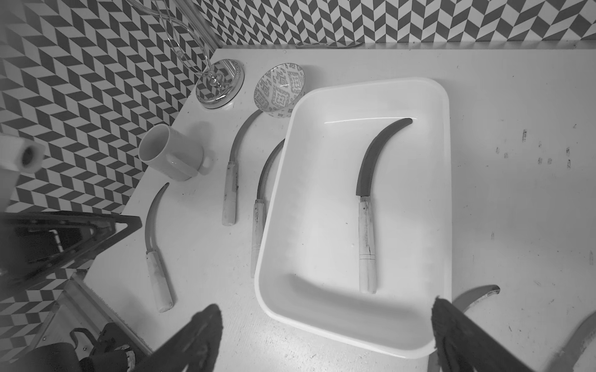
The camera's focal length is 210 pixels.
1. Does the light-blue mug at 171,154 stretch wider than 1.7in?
Yes
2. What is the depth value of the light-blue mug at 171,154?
The camera is separated from the light-blue mug at 171,154 by 17.9in.
